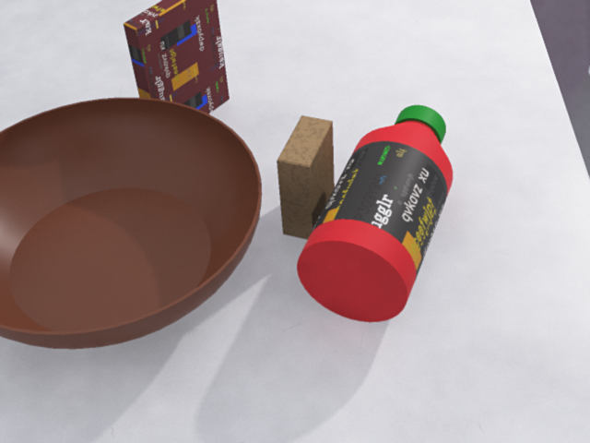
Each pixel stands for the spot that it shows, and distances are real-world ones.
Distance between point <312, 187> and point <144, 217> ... 10.7 cm
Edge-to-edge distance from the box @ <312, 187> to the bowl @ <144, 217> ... 0.9 cm
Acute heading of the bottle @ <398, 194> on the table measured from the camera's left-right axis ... 69°
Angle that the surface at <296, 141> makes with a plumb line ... 90°
